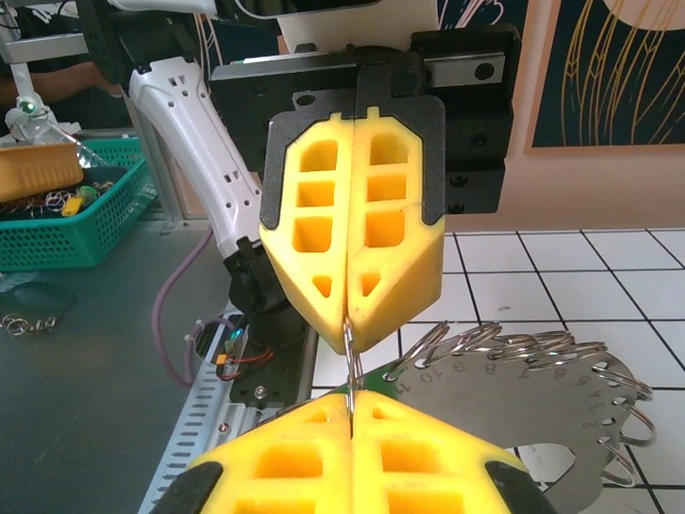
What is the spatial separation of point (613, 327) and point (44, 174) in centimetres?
82.0

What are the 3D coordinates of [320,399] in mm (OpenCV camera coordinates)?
(-4, 28, 85)

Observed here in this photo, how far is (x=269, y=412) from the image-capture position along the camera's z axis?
438 millimetres

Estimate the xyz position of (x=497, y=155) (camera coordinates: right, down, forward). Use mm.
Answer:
(58, -39, 156)

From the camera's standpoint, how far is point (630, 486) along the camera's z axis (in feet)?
1.16

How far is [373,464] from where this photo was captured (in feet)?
0.21

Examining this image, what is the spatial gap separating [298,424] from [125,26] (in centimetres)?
42.6

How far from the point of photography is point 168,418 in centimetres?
43.8

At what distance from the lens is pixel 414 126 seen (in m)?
0.12

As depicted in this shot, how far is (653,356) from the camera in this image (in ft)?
1.52

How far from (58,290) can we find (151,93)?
0.39m

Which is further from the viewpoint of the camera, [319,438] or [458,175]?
[458,175]

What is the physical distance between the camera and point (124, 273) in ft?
2.15

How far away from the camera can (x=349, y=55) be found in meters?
0.14

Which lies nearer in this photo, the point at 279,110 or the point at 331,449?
the point at 331,449

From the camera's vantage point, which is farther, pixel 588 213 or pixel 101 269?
pixel 588 213

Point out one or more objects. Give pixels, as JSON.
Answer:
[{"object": "flat metal plate", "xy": [514, 403]}, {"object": "keyring", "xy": [349, 341]}]

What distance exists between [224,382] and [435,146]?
0.42 meters
